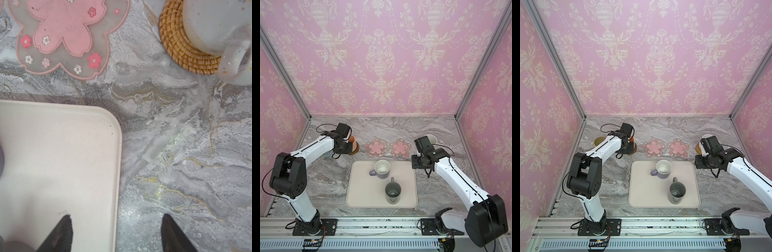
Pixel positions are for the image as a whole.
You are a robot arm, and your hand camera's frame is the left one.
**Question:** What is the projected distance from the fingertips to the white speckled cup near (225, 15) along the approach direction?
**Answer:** Close to 0.08 m.

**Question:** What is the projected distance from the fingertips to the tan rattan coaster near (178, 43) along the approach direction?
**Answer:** Close to 0.15 m.

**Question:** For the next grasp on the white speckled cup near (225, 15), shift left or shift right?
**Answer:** Hmm, right.

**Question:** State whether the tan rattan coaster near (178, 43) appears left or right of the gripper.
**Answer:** I'm going with right.

